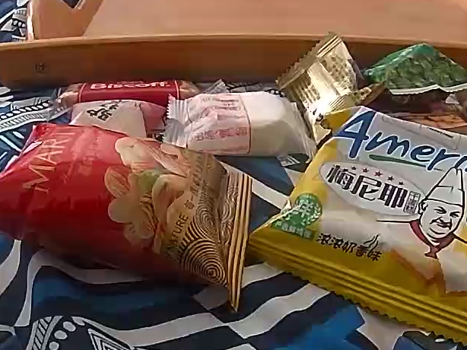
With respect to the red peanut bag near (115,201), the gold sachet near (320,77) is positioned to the right in the frame.
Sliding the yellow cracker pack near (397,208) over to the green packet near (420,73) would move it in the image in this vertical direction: up.
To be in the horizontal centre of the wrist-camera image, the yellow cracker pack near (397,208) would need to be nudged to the left.
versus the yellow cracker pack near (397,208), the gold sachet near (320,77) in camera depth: farther
